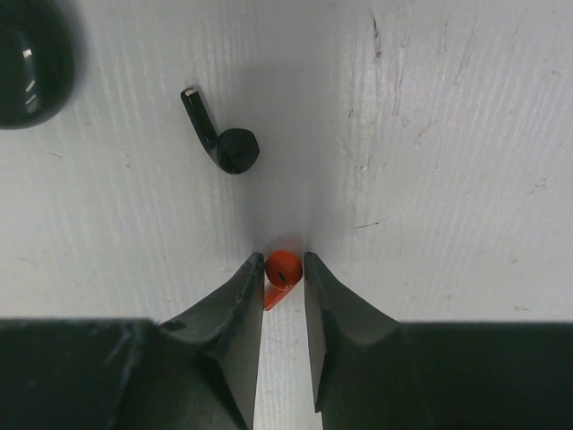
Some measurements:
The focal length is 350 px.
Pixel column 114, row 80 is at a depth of 116 mm.
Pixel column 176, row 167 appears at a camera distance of 131 mm.
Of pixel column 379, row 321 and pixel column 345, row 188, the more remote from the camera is pixel column 345, row 188.
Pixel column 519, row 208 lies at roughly 139 mm from the camera.
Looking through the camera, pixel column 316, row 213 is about 140 mm away.
